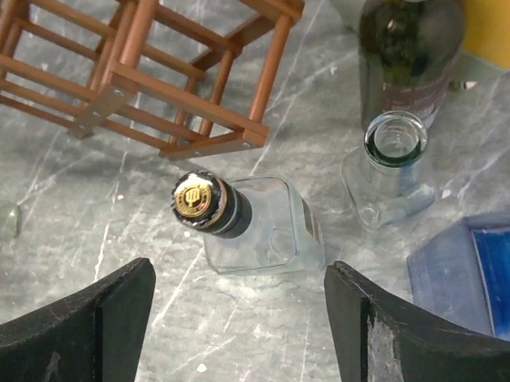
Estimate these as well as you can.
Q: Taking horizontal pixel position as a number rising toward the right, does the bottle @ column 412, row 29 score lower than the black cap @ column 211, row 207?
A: no
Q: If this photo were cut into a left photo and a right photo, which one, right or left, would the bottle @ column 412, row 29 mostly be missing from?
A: left
